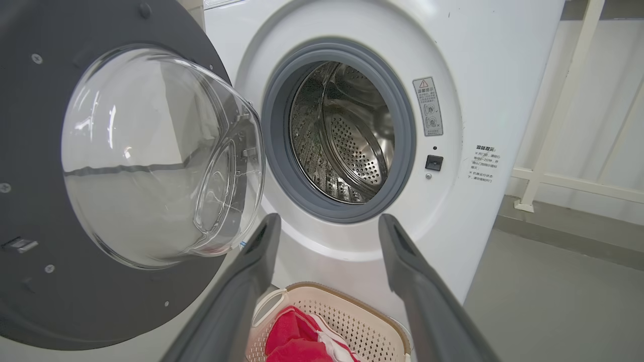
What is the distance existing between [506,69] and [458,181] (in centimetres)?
14.5

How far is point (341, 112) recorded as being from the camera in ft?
2.743

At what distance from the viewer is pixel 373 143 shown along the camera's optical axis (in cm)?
80.6

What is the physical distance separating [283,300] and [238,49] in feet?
1.796

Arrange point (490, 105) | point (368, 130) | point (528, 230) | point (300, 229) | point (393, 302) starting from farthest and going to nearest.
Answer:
point (528, 230) > point (368, 130) > point (300, 229) > point (393, 302) > point (490, 105)

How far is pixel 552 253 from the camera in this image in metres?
0.927

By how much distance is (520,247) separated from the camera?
37.69 inches

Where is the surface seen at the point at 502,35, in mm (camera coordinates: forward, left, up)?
(266, -204, 187)

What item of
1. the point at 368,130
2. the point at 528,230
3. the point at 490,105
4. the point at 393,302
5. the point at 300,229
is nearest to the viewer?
the point at 490,105

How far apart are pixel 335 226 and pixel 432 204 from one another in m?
0.210

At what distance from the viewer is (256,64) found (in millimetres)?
498

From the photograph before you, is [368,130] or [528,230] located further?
[528,230]

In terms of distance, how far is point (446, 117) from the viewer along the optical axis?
344 mm

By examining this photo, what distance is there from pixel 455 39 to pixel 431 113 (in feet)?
0.304

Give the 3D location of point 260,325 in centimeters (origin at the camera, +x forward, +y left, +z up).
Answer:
(50.6, 12.5, -25.4)

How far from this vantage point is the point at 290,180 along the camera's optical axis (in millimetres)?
584

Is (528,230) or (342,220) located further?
(528,230)

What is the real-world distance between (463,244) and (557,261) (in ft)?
2.801

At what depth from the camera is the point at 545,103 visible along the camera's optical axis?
993mm

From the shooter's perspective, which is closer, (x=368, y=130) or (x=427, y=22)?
(x=427, y=22)

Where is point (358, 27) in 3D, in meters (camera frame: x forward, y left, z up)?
(0.364, -0.057, 0.261)

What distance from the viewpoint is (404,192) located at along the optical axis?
420mm

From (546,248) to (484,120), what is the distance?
0.984m
